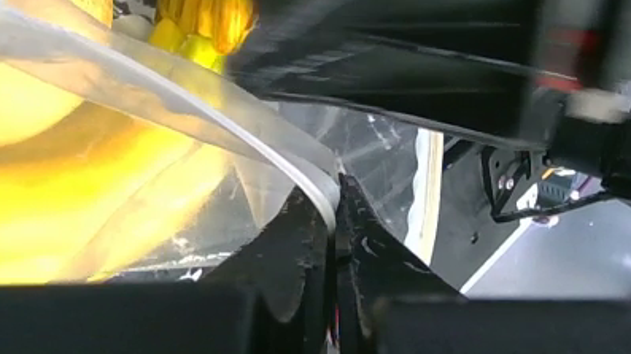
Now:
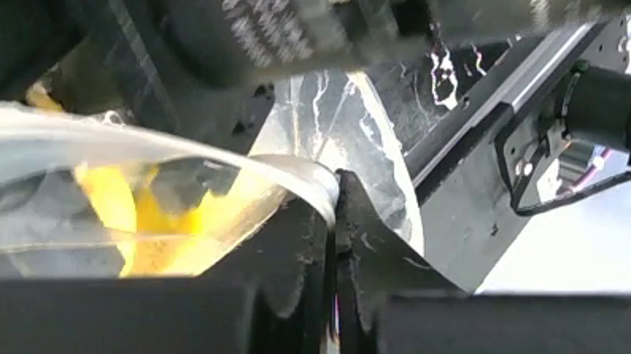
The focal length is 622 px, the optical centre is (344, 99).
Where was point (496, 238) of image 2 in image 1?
[477, 246]
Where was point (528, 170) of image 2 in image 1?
[510, 185]
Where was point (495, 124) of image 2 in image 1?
[483, 137]
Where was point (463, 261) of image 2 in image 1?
[446, 263]
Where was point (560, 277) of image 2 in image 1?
hidden
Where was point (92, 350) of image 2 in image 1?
on the gripper
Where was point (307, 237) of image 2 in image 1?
on the gripper
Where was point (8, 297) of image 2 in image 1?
on the gripper
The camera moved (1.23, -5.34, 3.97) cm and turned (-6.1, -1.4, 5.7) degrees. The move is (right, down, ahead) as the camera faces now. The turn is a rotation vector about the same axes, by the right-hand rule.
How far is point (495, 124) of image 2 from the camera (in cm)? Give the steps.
Match in image 1: (483, 137)
Lens distortion: small
Corrected for the turn = (483, 137) rotated by (6.1, 1.4, -5.7) degrees = (499, 56)
Shift in y = 56 − 124 = -68 px
Pixels from centre = 56 − 99 = -43 px
Depth = (focal length × move down − pixels from centre × move ahead) / shift = (622 × (-5.34) − (-43) × 3.97) / (-68) = (-3321.48 − (-170.71)) / (-68) = -3150.77 / (-68) = 46.3 cm
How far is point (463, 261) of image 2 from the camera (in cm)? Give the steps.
Match in image 1: (446, 263)
Lens distortion: small
Corrected for the turn = (446, 263) rotated by (6.1, 1.4, -5.7) degrees = (472, 183)
Shift in y = 183 − 261 = -78 px
Pixels from centre = 183 − 99 = 84 px
Depth = (focal length × move down − pixels from centre × move ahead) / shift = (622 × (-5.34) − 84 × 3.97) / (-78) = (-3321.48 − 333.48) / (-78) = -3654.96 / (-78) = 46.9 cm
